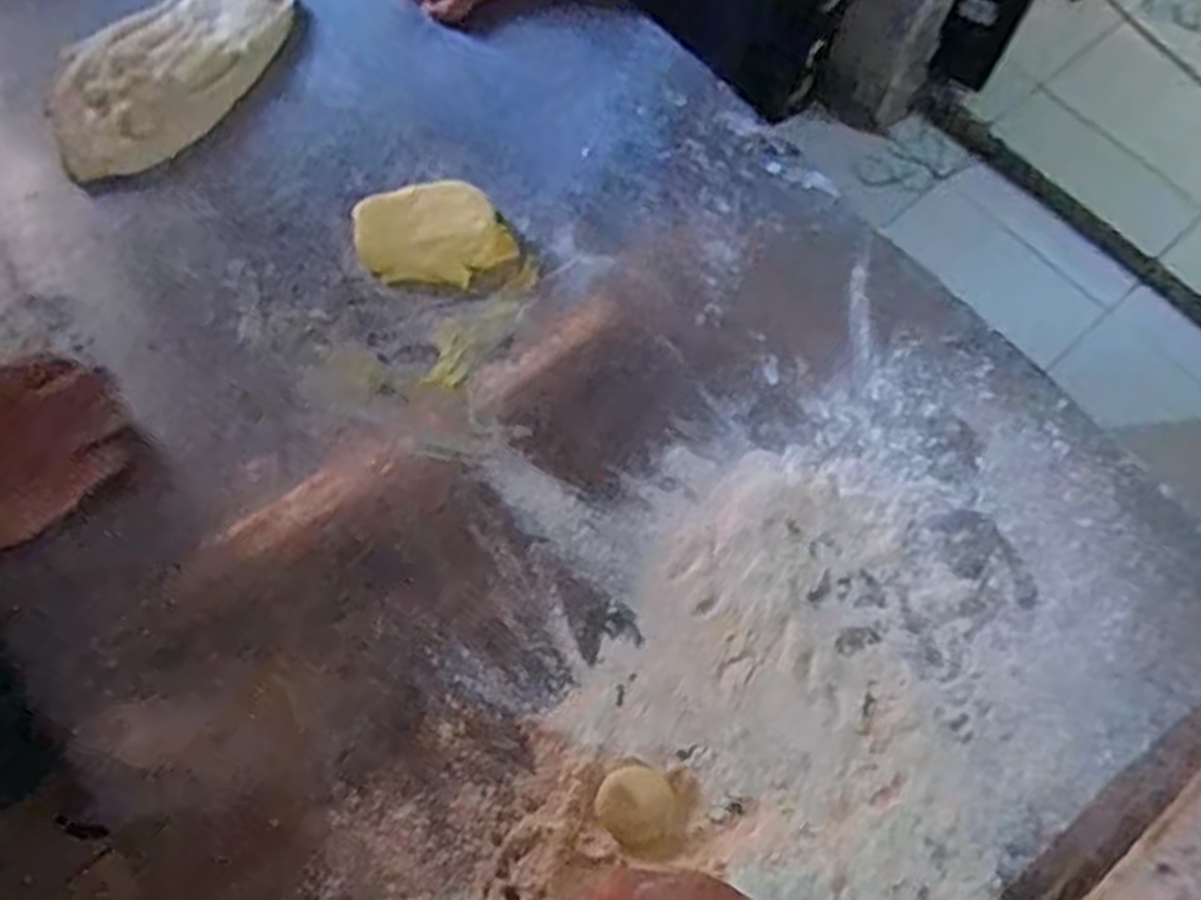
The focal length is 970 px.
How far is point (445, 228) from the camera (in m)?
0.64
